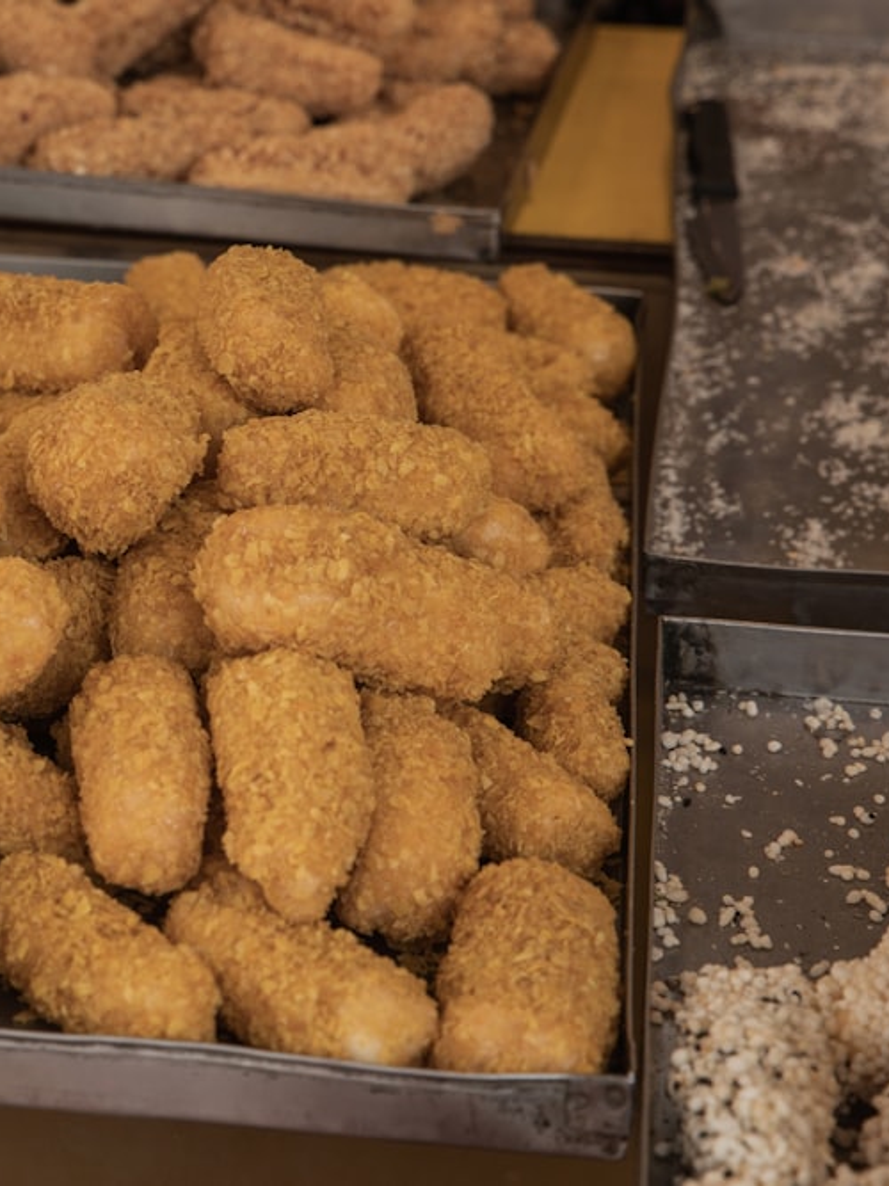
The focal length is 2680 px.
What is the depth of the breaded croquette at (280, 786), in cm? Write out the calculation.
Edge pixels: (278, 648), (311, 922)
Real span ≈ 7.2 cm
Span in pixels = √((311 - 278)² + (922 - 648)²) = 276 px
Depth = focal length × real span / span in pixels = 2680 × 7.2 / 276 = 69.9 cm
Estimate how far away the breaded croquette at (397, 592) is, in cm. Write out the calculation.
Edge pixels: (196, 560), (558, 642)
Real span ≈ 10.2 cm
Span in pixels = √((558 - 196)² + (642 - 560)²) = 371 px
Depth = focal length × real span / span in pixels = 2680 × 10.2 / 371 = 73.7 cm
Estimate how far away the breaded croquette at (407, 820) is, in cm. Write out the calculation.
Edge pixels: (427, 697), (396, 947)
Real span ≈ 6.7 cm
Span in pixels = √((427 - 396)² + (947 - 697)²) = 252 px
Depth = focal length × real span / span in pixels = 2680 × 6.7 / 252 = 71.3 cm
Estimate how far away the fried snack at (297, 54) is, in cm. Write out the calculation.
Edge pixels: (193, 35), (376, 96)
Real span ≈ 9.0 cm
Span in pixels = √((376 - 193)² + (96 - 35)²) = 193 px
Depth = focal length × real span / span in pixels = 2680 × 9.0 / 193 = 125.0 cm
